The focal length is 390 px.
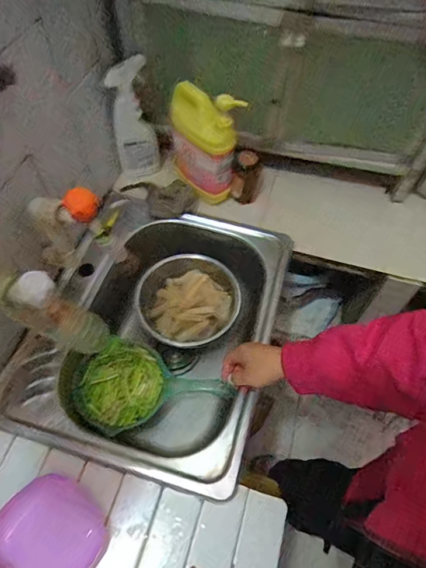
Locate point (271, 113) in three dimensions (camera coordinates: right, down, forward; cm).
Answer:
(11.3, -33.2, 76.5)

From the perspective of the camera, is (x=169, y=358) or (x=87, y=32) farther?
(x=169, y=358)

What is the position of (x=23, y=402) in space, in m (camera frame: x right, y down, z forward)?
(-0.302, 0.189, 0.627)

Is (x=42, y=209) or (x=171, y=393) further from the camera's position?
(x=171, y=393)

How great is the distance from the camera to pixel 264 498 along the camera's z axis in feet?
1.88

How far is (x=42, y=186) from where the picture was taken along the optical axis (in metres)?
0.64

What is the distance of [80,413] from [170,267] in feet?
1.13

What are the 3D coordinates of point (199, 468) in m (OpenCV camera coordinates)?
(-0.021, 0.276, 0.589)

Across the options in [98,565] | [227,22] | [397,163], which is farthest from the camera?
[397,163]

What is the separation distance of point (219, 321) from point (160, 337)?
13.9cm

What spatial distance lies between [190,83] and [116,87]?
0.448ft

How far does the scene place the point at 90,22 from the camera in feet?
2.19

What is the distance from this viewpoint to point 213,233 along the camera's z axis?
0.84m

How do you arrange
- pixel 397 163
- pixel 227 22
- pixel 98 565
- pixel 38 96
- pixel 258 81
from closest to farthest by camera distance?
1. pixel 98 565
2. pixel 38 96
3. pixel 227 22
4. pixel 258 81
5. pixel 397 163

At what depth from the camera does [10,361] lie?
629 millimetres

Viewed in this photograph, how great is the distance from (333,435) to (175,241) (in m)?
0.87

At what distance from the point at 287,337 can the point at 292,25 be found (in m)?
0.76

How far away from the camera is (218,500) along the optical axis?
56.6 centimetres

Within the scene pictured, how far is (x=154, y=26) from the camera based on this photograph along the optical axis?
685mm

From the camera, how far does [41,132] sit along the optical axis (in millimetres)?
605

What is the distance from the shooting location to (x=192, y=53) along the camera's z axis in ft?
2.33

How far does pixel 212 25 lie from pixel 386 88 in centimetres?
34.2

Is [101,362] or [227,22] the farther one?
[101,362]
